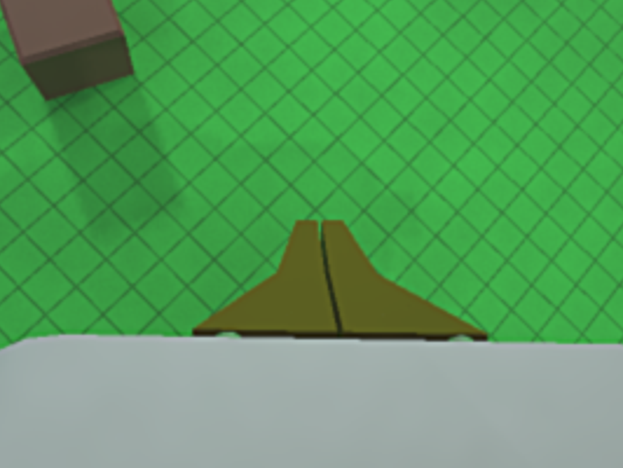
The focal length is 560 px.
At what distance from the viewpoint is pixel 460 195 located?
0.19 meters

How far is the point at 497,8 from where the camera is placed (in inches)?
8.05

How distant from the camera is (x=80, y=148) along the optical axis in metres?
0.17

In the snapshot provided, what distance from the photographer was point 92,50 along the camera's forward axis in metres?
0.15
